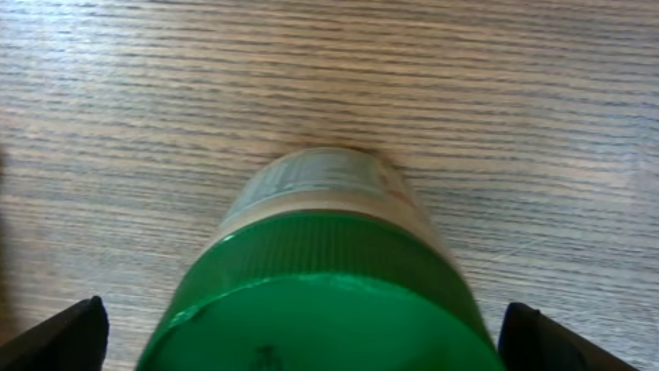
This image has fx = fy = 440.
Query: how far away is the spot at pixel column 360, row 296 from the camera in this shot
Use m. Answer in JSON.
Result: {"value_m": 0.06}
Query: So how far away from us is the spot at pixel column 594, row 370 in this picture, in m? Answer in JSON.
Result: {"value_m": 0.07}
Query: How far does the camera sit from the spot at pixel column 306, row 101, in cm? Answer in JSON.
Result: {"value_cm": 14}
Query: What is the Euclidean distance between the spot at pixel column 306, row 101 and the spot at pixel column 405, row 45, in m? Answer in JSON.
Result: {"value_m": 0.03}
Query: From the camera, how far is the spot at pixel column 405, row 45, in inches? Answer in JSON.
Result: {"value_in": 5}
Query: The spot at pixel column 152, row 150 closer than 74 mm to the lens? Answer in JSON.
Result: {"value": false}
